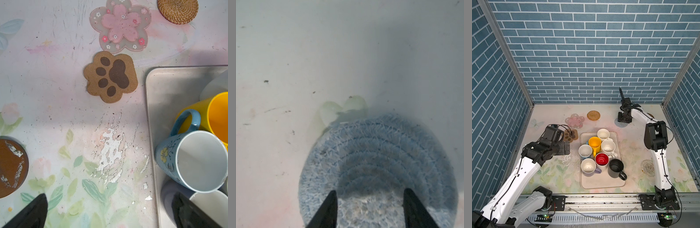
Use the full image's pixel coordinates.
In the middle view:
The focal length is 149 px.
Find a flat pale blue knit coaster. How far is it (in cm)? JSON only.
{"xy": [378, 152], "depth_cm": 9.9}
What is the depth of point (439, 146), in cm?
9.6
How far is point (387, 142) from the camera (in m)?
0.098
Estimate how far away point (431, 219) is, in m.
0.069
